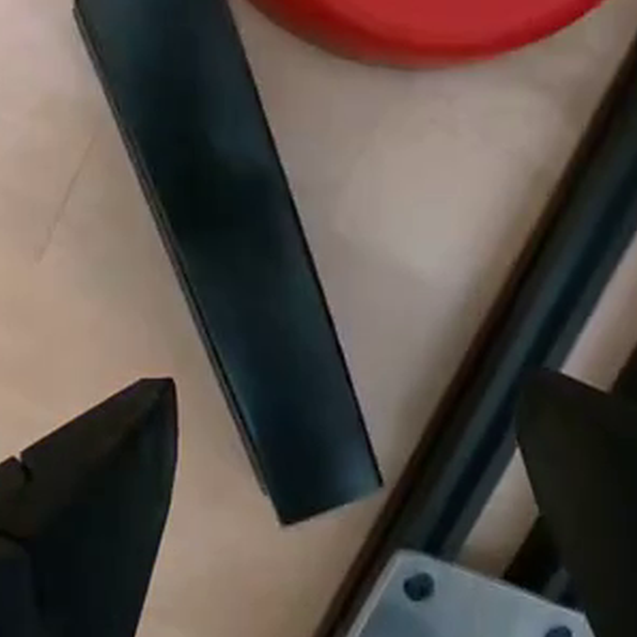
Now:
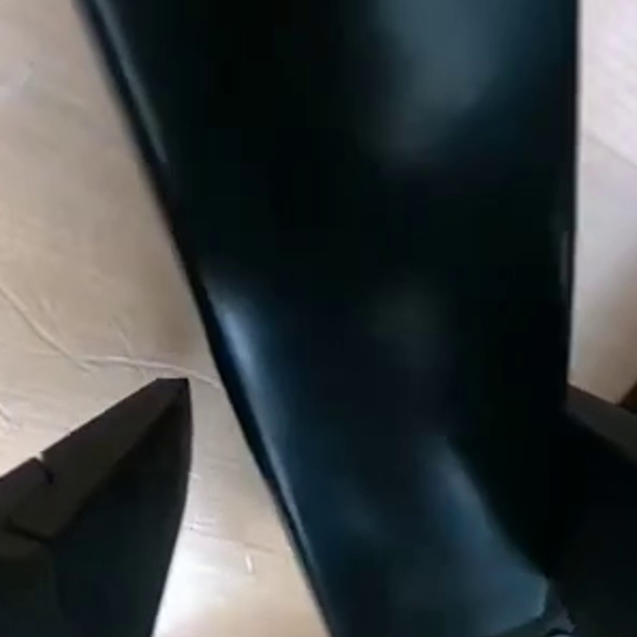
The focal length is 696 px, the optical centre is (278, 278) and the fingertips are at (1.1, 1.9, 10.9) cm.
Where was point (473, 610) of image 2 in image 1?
[343, 494]
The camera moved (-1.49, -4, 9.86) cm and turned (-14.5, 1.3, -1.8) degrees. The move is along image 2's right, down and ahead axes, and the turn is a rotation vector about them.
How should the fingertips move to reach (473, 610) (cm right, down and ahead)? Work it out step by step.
In image 1: (343, 494)
Lens distortion: small
Without the rotation = (343, 494) rotated by (14.5, -1.3, 1.8) degrees = (321, 313)
Shift in y = 313 - 610 = -297 px
Pixels from centre = 313 - 278 = 35 px
Depth = (focal length * move down - pixels from centre * move ahead) / shift = (696 * (-4) - 35 * 9.86) / (-297) = (-2784 - 345.1) / (-297) = -3129.1 / (-297) = 10.5 cm
Right of the camera = (x - centre x) * depth / focal length = (473 - 278) * 10.5 / 696 = 2.9 cm
Down from the camera = (y - centre y) * depth / focal length = (610 - 278) * 10.5 / 696 = 5.0 cm
From the fingertips = (right, down, depth) - fingertips = (2.9, 5.0, 10.5) - (1.1, 1.9, 10.9) = (1.8, 3.1, -0.4) cm
Would the fingertips close on that exact spot? no
